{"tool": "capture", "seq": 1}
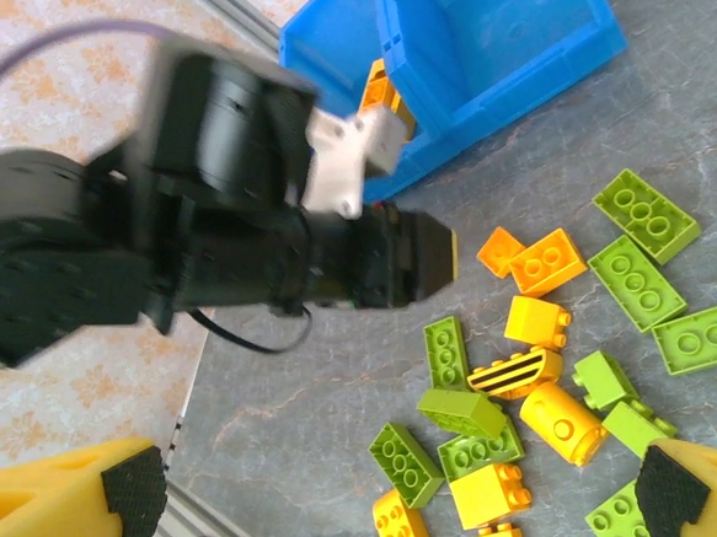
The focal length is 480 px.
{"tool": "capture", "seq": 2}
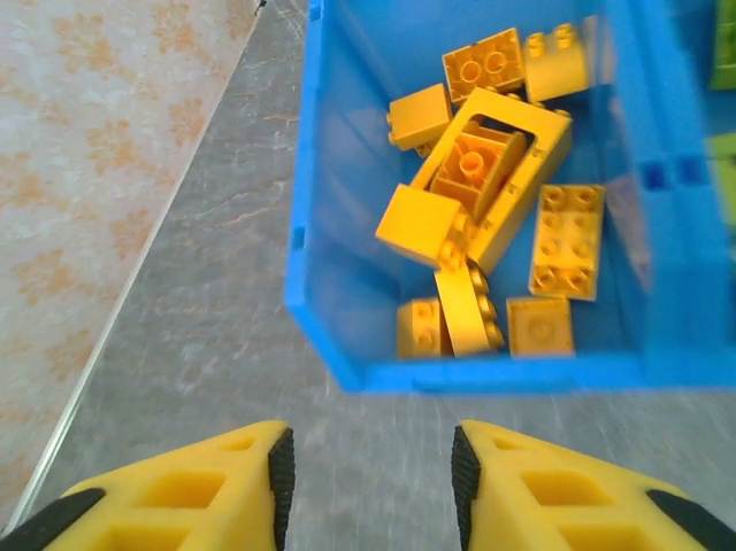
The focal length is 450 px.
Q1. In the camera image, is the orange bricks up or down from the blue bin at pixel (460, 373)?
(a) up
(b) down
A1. (a) up

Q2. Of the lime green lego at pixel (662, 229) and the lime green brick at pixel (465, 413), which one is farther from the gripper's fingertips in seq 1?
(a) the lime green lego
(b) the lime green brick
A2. (a) the lime green lego

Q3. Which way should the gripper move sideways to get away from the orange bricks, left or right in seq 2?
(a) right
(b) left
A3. (b) left

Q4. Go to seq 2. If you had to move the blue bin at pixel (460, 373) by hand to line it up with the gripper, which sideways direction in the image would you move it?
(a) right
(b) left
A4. (b) left

